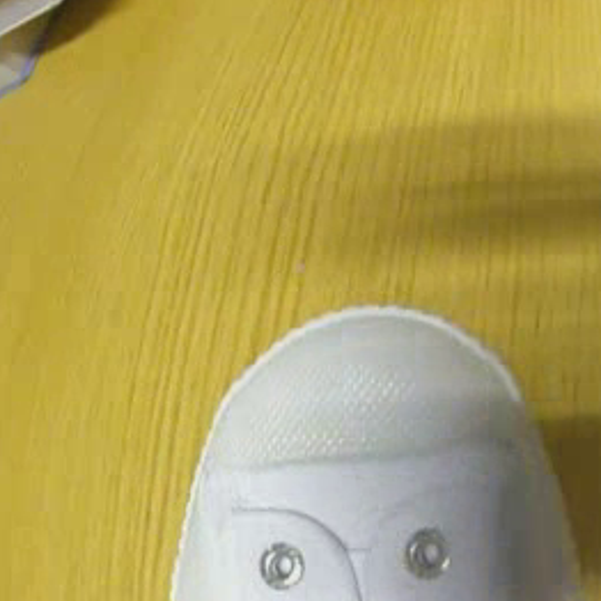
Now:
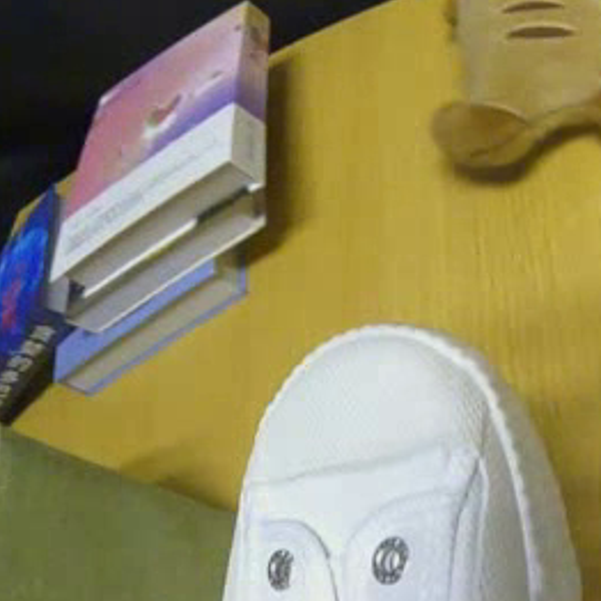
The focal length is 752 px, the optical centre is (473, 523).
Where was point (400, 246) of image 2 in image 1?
[202, 25]
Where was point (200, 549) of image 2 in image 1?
out of view
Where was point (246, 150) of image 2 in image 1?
out of view
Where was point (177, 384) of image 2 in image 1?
out of view
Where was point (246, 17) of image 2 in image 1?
out of view
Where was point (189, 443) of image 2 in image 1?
out of view
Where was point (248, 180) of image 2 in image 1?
out of view
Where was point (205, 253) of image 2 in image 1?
out of view
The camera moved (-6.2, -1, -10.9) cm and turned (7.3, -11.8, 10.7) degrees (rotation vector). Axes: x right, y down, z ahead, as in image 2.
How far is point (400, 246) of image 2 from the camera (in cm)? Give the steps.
Match in image 1: (202, 25)
Lens distortion: too large to triangulate
Depth ≈ 40.7 cm
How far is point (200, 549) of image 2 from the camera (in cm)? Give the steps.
Match in image 1: out of view, so can't triangulate
Depth ≈ 35.2 cm
